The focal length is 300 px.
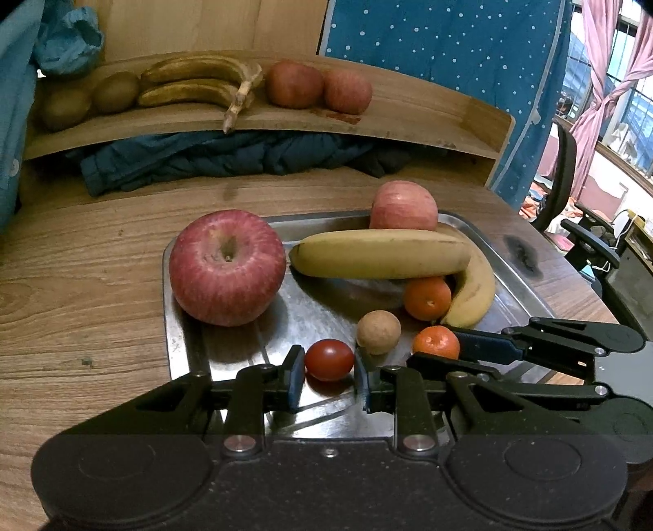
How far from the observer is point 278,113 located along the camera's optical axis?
296 mm

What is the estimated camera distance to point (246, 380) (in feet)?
0.305

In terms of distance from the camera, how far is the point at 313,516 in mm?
40

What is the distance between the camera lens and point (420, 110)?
42.6cm

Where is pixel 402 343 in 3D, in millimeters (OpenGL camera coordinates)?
(48, -40, -193)

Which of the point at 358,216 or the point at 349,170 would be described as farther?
the point at 349,170

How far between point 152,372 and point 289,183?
24.1 cm

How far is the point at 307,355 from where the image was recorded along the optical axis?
0.155 metres

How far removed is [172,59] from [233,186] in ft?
0.596

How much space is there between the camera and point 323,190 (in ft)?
1.045

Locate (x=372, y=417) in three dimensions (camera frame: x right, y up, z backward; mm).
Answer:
(23, -73, -152)

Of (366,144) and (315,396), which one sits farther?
(366,144)

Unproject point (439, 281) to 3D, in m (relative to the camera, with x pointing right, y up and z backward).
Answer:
(0.074, 0.000, -0.196)

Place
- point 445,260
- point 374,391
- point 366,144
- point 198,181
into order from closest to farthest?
point 374,391 < point 445,260 < point 198,181 < point 366,144

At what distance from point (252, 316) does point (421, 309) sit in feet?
0.354

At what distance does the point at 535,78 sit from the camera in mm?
380

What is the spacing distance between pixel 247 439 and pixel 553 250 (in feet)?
1.481

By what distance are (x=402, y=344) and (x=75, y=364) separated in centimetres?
20.5

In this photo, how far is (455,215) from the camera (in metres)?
0.311

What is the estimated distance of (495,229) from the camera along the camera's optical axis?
345 mm

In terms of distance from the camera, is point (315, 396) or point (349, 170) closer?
point (315, 396)

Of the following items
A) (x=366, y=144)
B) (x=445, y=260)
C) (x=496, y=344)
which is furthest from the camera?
(x=366, y=144)

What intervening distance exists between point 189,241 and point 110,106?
0.261 meters
